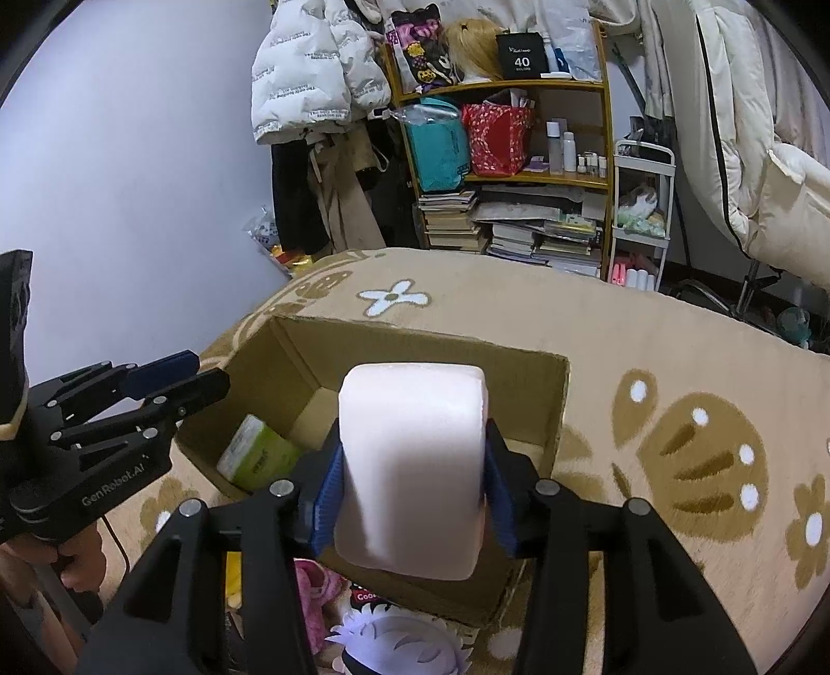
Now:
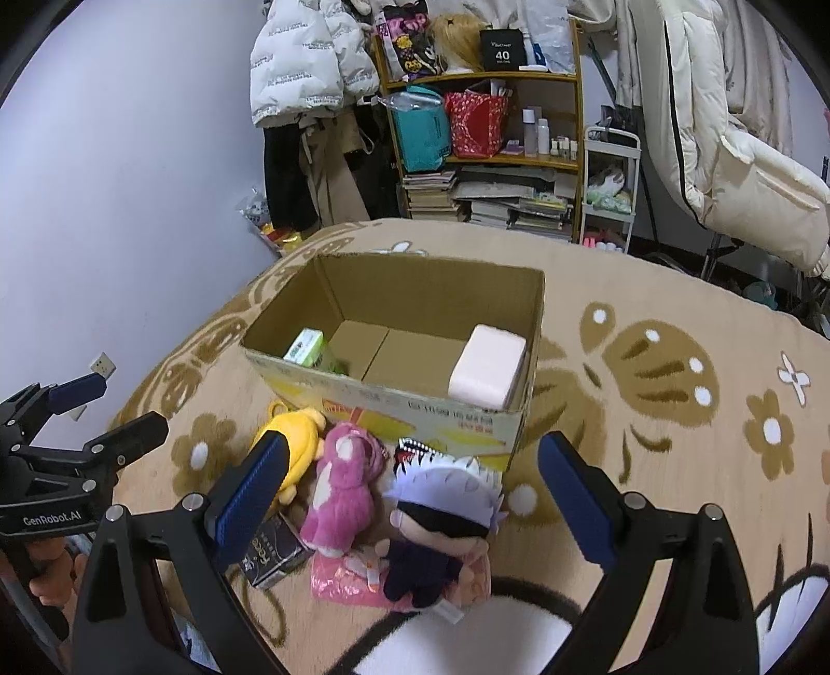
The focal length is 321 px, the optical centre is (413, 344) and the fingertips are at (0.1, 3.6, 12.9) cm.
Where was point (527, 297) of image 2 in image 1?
[544, 391]
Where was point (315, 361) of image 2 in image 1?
[258, 460]
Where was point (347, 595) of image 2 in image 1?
out of view
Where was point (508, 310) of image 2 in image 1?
[517, 407]
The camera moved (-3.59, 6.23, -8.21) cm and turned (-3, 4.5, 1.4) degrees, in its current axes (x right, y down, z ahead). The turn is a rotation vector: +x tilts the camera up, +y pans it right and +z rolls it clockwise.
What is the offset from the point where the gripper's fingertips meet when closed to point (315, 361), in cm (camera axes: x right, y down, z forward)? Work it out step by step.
In image 1: (258, 460)
Lens distortion: too large to triangulate
Estimated depth: about 28.1 cm
Right of the camera: about -8.9 cm
Down from the camera: about 1.6 cm
Offset = (right, down, depth) - fingertips = (-8.9, 1.6, 28.1) - (0.1, 3.6, 12.9) = (-9.0, -2.0, 15.2) cm
Between the fingers? no
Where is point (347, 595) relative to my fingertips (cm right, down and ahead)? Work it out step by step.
In image 1: out of view, so can't triangulate
Estimated depth: about 18.0 cm
Right of the camera: about -4.9 cm
Down from the camera: about 18.6 cm
Offset = (right, down, depth) - fingertips = (-4.9, 18.6, 18.0) - (0.1, 3.6, 12.9) = (-5.0, 15.0, 5.1) cm
Between the fingers? no
